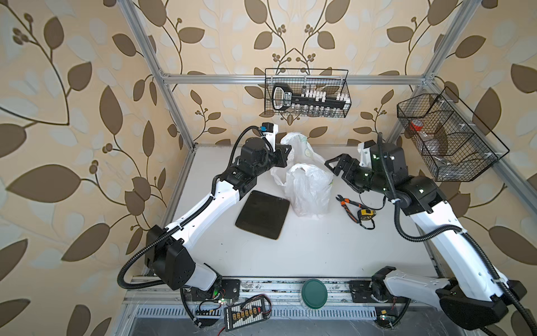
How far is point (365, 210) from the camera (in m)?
0.882
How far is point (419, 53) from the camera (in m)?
0.862
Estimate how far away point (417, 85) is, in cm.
95.0
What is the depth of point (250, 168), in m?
0.574
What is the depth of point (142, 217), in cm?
84.3
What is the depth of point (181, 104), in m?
1.063
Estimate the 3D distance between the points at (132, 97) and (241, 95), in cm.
45.0
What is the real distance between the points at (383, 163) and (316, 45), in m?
0.623
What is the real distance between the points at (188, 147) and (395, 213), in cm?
115.8
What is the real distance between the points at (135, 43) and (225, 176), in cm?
70.2
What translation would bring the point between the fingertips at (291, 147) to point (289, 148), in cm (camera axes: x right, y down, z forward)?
-0.5, 0.6, -1.1
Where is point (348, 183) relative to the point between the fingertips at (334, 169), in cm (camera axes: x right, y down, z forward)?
2.0, 3.9, -7.2
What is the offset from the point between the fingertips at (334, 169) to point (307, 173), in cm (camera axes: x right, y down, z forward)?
-8.6, 1.2, 0.3
